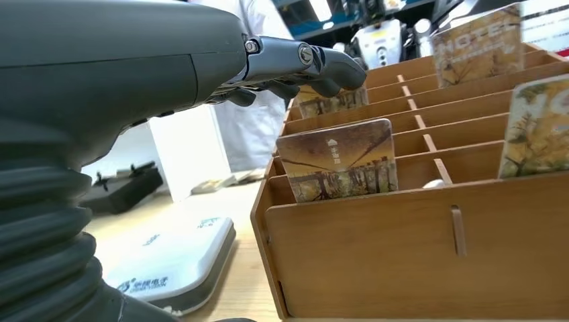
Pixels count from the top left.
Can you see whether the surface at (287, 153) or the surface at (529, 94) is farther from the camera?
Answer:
surface at (287, 153)
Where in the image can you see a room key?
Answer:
(337, 162)
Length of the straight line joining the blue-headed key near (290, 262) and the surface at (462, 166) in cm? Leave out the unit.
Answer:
can't see any blue-headed key
